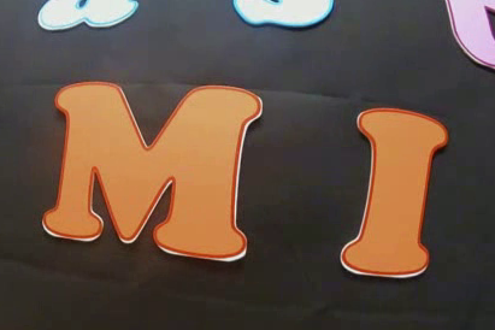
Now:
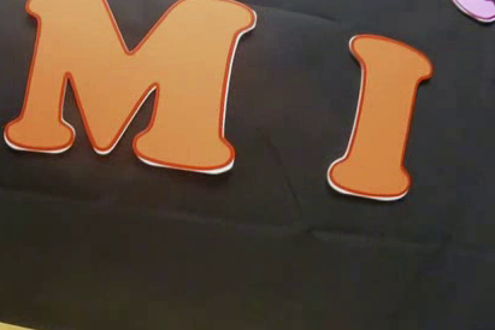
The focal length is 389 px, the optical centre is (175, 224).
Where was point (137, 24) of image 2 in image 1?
[153, 118]
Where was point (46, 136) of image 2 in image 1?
[78, 226]
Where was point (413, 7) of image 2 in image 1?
[423, 66]
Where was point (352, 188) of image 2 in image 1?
[366, 268]
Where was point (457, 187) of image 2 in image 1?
[480, 254]
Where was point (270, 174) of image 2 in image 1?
[283, 257]
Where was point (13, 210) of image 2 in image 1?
[54, 287]
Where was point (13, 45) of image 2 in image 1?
[47, 137]
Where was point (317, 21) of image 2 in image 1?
[323, 99]
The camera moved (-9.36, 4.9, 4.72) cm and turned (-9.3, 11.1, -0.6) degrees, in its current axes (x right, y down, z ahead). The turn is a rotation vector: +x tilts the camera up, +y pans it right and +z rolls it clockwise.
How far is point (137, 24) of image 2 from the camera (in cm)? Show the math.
Match in image 1: (153, 118)
Lens distortion: too large to triangulate
Depth by eye ≈ 53.3 cm
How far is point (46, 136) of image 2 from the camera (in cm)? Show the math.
Match in image 1: (78, 226)
Lens distortion: too large to triangulate
Depth by eye ≈ 58.3 cm
